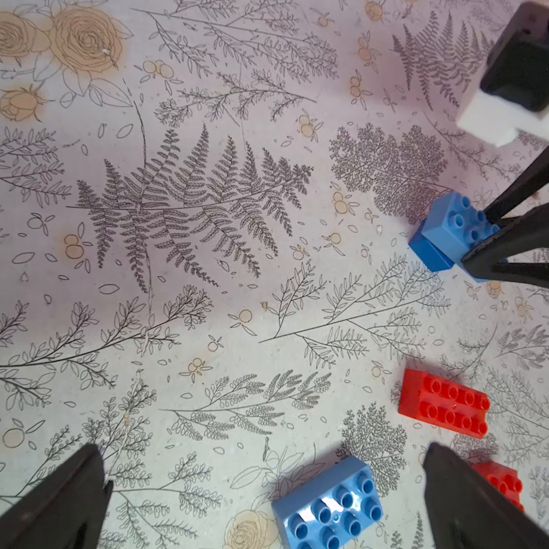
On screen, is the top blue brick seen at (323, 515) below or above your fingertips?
below
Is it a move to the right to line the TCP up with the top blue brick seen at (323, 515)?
yes
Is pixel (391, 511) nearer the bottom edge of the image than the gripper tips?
yes
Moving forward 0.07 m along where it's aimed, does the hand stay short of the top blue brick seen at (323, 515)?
no
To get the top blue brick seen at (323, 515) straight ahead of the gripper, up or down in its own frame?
down
